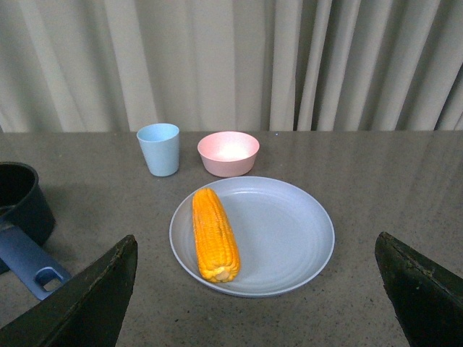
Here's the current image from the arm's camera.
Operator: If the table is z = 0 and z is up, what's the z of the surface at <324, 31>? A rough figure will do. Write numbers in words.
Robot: twenty-three centimetres
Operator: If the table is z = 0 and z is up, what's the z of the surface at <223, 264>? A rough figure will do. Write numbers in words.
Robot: four centimetres
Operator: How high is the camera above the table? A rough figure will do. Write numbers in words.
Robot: thirty centimetres
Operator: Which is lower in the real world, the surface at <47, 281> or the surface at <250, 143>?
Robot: the surface at <250, 143>
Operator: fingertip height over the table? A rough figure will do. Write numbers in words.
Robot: twenty-three centimetres
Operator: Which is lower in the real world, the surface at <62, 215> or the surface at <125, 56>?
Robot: the surface at <62, 215>
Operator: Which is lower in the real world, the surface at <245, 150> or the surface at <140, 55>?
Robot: the surface at <245, 150>
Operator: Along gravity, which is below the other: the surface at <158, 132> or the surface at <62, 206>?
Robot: the surface at <62, 206>
